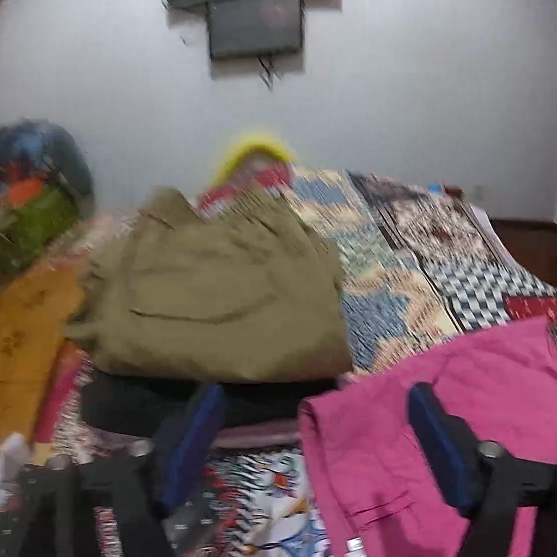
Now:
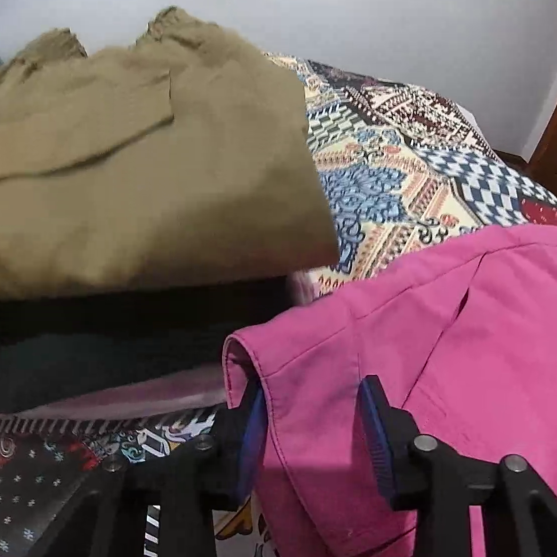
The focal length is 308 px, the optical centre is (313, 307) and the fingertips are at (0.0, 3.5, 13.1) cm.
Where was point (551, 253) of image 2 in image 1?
[514, 345]
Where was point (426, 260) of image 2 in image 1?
[413, 362]
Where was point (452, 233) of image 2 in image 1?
[435, 342]
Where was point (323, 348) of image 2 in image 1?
[350, 410]
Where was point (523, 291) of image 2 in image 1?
[484, 376]
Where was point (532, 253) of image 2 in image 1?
[498, 348]
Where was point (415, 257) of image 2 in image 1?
[408, 361]
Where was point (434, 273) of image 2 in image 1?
[414, 370]
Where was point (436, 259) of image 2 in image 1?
[419, 362]
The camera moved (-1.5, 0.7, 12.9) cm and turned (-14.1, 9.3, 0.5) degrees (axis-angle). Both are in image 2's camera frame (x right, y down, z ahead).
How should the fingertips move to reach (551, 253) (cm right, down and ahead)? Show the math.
In image 1: (514, 345)
Lens distortion: too large to triangulate
Depth ≈ 18.0 cm
Right of the camera ≈ 18.0 cm
Down from the camera ≈ -4.1 cm
Offset = (right, down, depth) - fingertips = (18.0, -4.1, 18.0) - (0.0, 3.5, 13.1) = (18.0, -7.6, 4.9) cm
Between the fingers? no
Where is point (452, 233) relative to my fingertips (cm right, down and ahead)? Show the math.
In image 1: (435, 342)
Lens distortion: noticeable, but triangulation still works here
Corrected for the turn = (435, 342) rotated by (14.1, -9.3, -0.5) degrees = (380, 265)
Parallax in x = 380 - 452 = -72 px
Pixels from centre = 380 - 313 = 67 px
Depth = (focal length · move right - pixels from centre · move ahead) / parallax = (308 · (-1.5) - 67 · 12.9) / (-72) = (-462 - 864.3) / (-72) = -1326.3 / (-72) = 18.4 cm
Right of the camera ≈ 9.1 cm
Down from the camera ≈ -4.9 cm
Offset = (right, down, depth) - fingertips = (9.1, -4.9, 18.4) - (0.0, 3.5, 13.1) = (9.1, -8.4, 5.3) cm
Between the fingers? no
